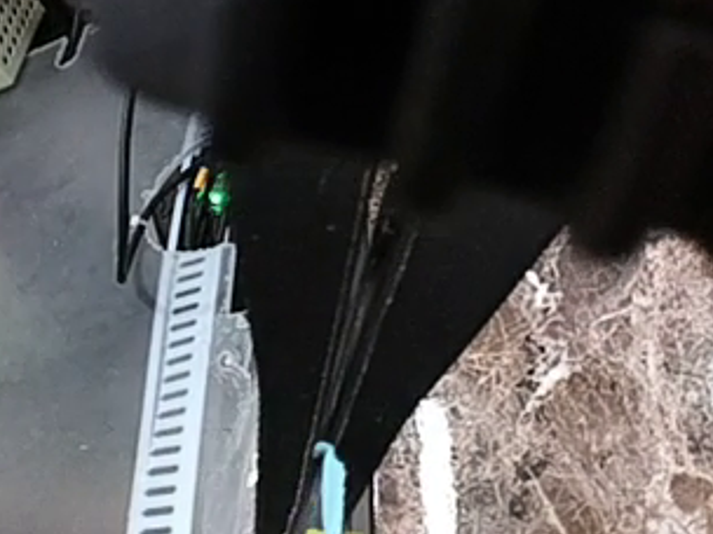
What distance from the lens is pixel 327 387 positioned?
10.5 cm

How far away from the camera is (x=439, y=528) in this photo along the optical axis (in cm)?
31.7

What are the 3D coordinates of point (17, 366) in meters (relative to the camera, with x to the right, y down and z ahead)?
(-0.212, 0.067, 0.474)

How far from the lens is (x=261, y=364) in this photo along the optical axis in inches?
4.07

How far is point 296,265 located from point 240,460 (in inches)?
11.48

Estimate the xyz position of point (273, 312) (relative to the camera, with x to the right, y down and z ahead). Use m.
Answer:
(-0.010, 0.006, 0.100)

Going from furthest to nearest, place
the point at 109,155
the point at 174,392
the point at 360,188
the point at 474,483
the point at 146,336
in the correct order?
the point at 109,155, the point at 146,336, the point at 174,392, the point at 474,483, the point at 360,188

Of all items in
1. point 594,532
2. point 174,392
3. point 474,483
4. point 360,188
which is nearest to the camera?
point 360,188

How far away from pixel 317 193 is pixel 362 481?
0.043 m

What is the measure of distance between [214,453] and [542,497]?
0.159 meters

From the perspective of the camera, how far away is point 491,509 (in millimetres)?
312

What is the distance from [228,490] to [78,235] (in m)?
0.244

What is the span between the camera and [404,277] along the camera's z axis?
3.88 inches

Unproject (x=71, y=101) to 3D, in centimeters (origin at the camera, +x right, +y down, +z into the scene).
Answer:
(-24.3, -13.7, 64.3)

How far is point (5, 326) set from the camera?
0.502 m

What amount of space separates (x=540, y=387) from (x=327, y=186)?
0.860 feet

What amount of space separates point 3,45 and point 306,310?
0.719 m

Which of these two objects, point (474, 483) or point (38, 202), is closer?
point (474, 483)

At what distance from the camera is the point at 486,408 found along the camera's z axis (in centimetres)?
34.0

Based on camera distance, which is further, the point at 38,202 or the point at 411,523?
the point at 38,202

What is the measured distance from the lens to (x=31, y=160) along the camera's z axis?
61.2cm

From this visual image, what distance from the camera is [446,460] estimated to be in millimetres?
333
